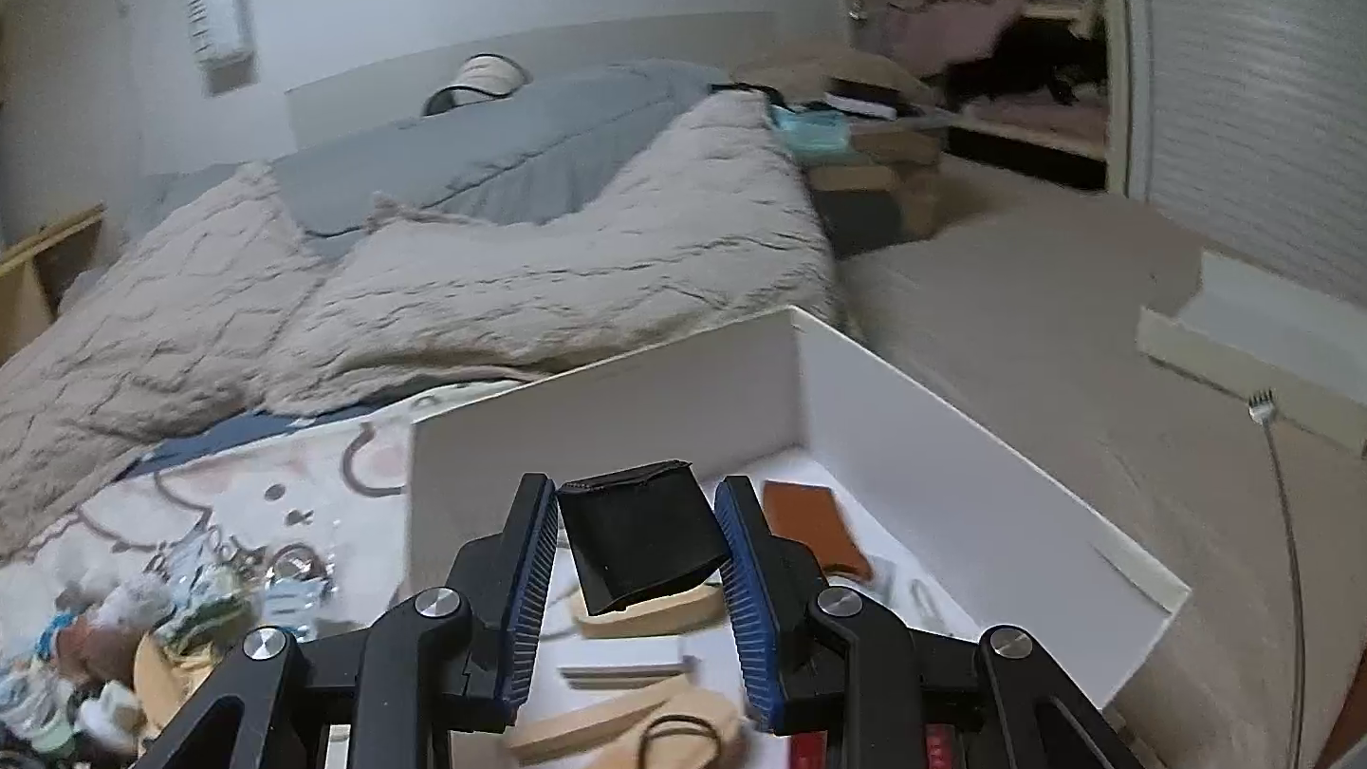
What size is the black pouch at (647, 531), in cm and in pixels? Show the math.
True size ≈ 2.6 cm
Endpoints: (573, 552), (712, 513)
Apparent size = sqrt((712 - 573)^2 + (552 - 513)^2) = 144 px
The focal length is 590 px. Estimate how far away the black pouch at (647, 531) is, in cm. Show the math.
Depth = focal length * true size / apparent size = 590 * 2.6 / 144 = 10.7 cm
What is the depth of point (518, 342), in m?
0.529
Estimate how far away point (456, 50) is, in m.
1.103
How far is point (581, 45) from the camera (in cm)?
118.0
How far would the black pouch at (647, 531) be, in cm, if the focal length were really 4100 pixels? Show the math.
Depth = focal length * true size / apparent size = 4100 * 2.6 / 144 = 74.0 cm
